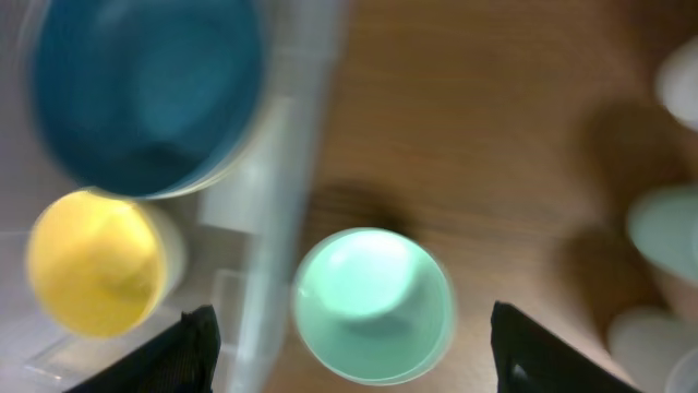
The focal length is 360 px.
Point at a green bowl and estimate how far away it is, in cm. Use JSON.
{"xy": [374, 305], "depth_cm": 31.4}
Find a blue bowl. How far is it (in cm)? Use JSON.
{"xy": [148, 70], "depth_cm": 31.3}
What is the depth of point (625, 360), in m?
0.257
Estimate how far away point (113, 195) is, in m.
0.256
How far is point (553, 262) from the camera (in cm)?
29.2
